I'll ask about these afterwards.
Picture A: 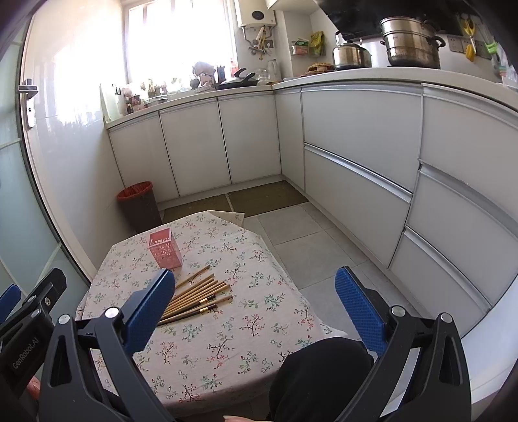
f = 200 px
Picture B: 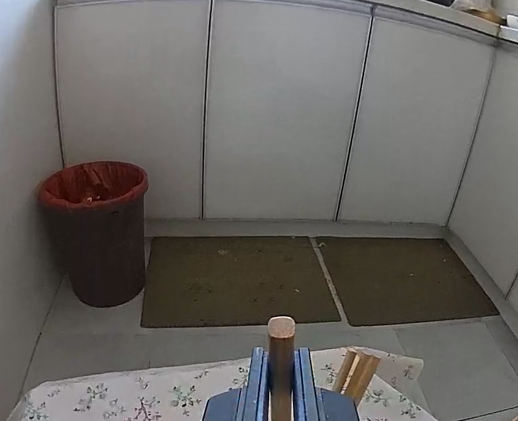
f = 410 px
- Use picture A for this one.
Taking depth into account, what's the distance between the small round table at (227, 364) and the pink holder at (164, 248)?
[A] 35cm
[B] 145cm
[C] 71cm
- A
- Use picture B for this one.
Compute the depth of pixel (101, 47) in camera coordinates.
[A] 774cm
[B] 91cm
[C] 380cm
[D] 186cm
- B
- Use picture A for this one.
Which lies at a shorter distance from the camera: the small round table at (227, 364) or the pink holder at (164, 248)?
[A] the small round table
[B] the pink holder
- A
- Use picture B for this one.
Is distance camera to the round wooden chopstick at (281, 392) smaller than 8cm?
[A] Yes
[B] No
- B
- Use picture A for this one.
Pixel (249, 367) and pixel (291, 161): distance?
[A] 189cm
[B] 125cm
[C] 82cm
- B
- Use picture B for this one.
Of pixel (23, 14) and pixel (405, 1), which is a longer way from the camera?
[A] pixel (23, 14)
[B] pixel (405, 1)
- B
